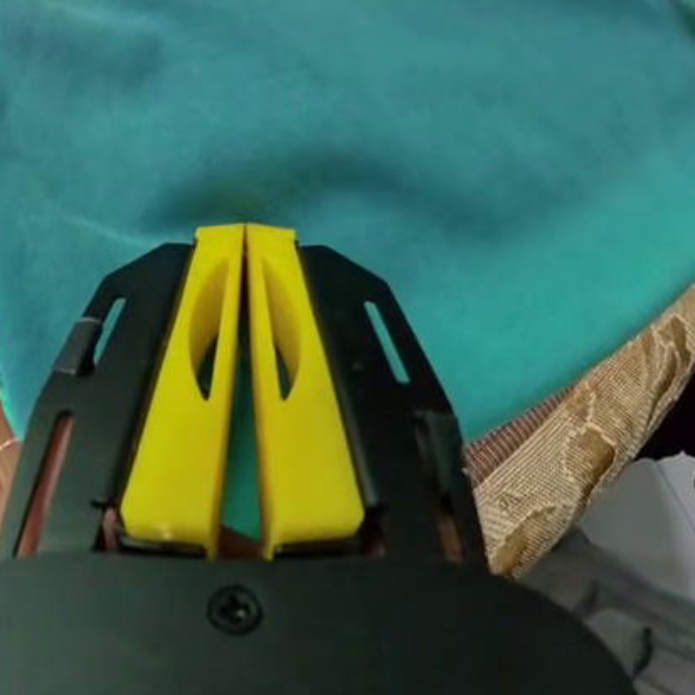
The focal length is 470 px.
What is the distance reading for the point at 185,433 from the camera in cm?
7.4

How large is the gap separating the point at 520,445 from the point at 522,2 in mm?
210

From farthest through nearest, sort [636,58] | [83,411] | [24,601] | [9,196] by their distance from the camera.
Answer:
[636,58] → [9,196] → [83,411] → [24,601]

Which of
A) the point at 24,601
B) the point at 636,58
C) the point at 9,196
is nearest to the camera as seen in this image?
the point at 24,601

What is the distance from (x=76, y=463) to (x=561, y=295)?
165 millimetres

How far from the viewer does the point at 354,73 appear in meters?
0.169

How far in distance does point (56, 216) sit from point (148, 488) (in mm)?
125

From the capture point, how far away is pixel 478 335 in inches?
6.44

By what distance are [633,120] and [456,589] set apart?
0.744 ft

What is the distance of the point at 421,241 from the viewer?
16.5cm

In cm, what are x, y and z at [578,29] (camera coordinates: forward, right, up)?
(20.0, 13.1, 15.3)

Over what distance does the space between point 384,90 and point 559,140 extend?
79mm

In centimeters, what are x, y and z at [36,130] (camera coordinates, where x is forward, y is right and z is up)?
(14.5, -12.1, 8.2)

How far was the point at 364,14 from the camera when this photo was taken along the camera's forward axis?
17.7 cm

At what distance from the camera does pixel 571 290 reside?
0.173 meters

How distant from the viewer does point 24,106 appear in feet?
0.475

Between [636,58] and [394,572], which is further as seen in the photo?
[636,58]

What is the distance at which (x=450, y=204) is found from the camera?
0.167m

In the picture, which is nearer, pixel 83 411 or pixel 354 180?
pixel 83 411

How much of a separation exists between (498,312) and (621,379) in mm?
80

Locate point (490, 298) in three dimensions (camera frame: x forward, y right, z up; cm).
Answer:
(16.7, 5.1, 1.6)

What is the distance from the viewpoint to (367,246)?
0.161m

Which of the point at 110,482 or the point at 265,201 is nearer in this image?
the point at 110,482
